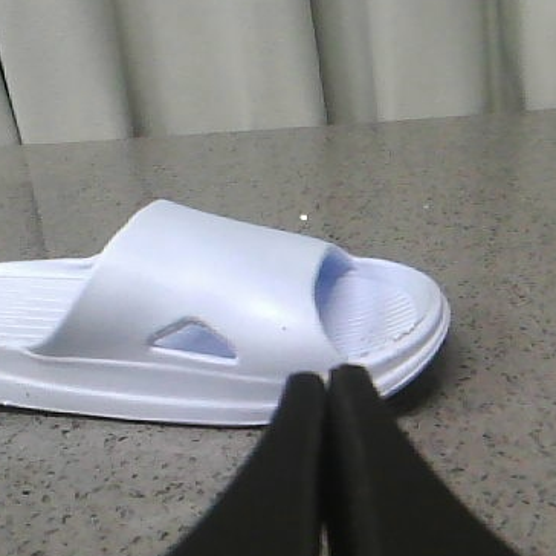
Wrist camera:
the triangular cutout left-right offset (cm; positive means right): -4.6
measured depth of the triangular cutout (cm): 26.4
